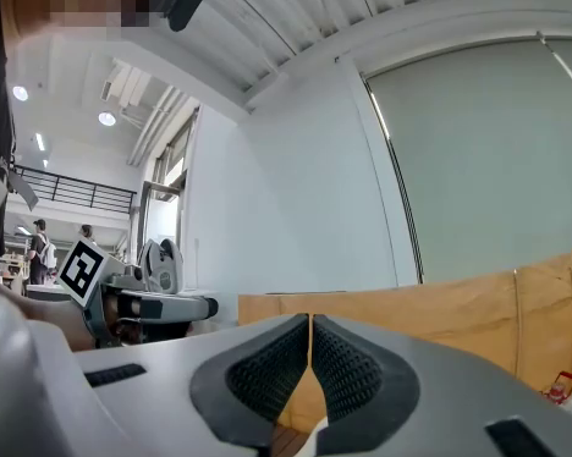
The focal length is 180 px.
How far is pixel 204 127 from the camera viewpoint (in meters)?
2.439

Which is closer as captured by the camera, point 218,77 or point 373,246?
point 373,246

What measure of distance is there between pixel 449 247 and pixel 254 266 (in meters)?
1.283

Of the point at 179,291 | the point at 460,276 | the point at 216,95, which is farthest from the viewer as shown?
the point at 216,95

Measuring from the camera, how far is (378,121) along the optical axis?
885 mm

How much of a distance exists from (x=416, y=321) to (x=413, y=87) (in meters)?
1.481

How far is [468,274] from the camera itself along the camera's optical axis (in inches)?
26.12

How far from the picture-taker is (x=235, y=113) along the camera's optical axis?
1.653 m

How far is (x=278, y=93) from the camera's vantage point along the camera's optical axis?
58.27 inches

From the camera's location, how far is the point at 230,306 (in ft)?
4.865

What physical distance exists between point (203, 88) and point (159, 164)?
5576mm

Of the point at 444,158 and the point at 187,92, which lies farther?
the point at 187,92

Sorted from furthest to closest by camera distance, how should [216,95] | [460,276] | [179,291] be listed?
[216,95] → [179,291] → [460,276]

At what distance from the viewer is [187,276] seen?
83.62 inches

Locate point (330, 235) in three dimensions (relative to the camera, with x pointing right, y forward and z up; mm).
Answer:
(255, 1035, -39)

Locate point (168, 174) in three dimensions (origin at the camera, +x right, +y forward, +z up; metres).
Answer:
(-3.195, 4.528, 1.432)

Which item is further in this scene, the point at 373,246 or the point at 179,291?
the point at 179,291

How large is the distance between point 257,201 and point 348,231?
2.593 ft

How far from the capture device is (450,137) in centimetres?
76.5

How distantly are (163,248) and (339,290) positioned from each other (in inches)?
48.73

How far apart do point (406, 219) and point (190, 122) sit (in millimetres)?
5290

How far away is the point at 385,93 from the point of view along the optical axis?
3.411 ft

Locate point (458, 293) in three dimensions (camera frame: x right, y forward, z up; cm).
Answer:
(70.5, 54.1, -27.9)
